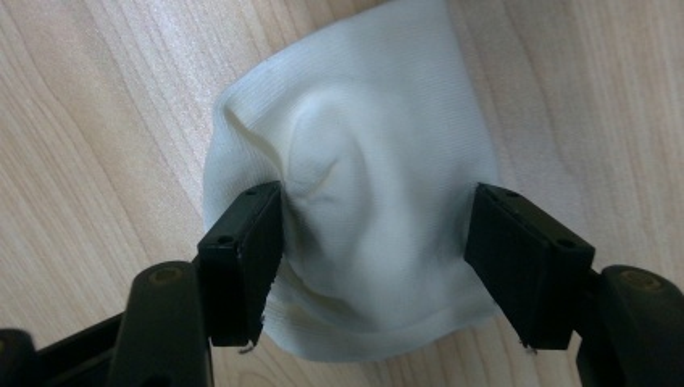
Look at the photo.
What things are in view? A white cloth, a wood-grain surface and two black gripper fingers are in view.
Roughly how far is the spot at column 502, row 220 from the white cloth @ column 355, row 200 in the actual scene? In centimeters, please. 3.5 centimetres
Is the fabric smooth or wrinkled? The fabric is wrinkled, with raised folds in the middle.
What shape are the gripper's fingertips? The fingertips are blocky and roughly rectangular.
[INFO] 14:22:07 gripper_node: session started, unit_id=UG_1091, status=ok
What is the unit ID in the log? The unit ID in the log is UG_1091.
